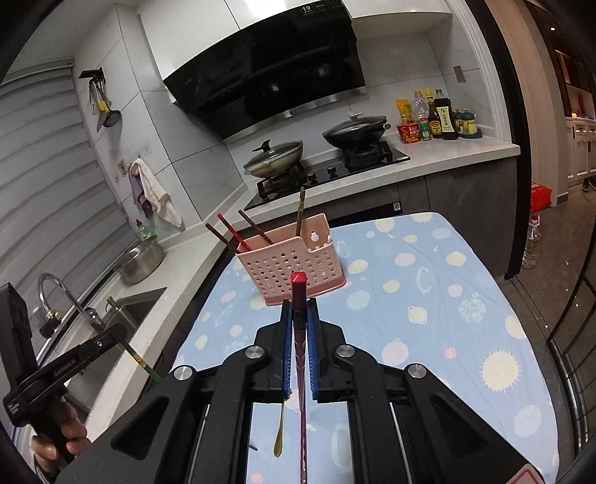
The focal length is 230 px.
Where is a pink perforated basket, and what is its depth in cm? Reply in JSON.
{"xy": [291, 263], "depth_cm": 43.6}
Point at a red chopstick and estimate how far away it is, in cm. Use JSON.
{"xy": [299, 287], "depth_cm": 10.5}
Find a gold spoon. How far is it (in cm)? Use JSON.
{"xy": [278, 436], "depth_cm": 24.6}
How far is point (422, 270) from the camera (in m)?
0.412
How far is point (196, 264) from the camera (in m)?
0.714
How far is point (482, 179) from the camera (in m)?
0.688
